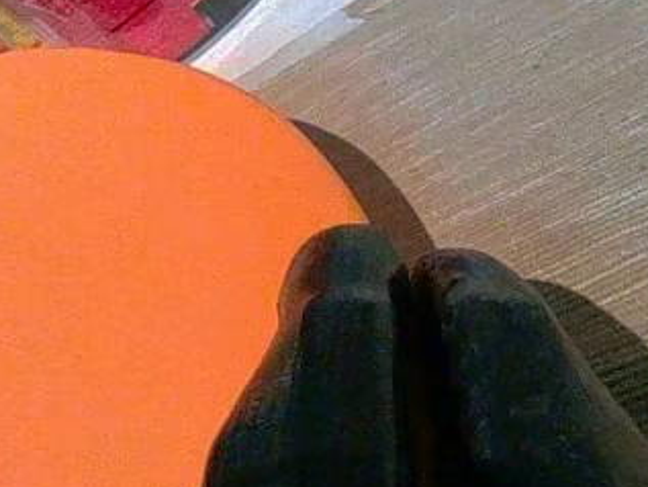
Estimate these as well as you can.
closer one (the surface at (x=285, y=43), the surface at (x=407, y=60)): surface at (x=407, y=60)
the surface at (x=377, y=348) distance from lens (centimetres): 7.2
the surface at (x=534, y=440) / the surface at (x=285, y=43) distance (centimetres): 22.2
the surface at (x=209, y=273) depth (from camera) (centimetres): 13.8
